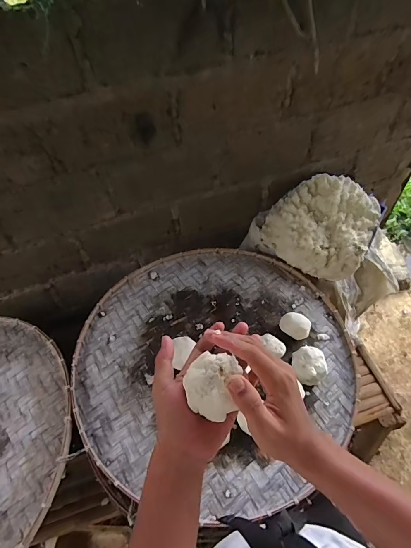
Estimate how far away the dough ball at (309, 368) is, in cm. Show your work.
Opposite edges: (310, 346), (310, 386)
Actual size ≈ 9.8 cm
Size in the image = 386 - 346 = 40 px
Focal length ≈ 330 px
Depth = focal length * actual size / size in the image = 330 * 9.8 / 40 = 80.9 cm
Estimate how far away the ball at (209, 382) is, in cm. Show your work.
Opposite edges: (209, 351), (209, 421)
Actual size ≈ 7.6 cm
Size in the image = 421 - 351 = 70 px
Depth = focal length * actual size / size in the image = 330 * 7.6 / 70 = 35.8 cm
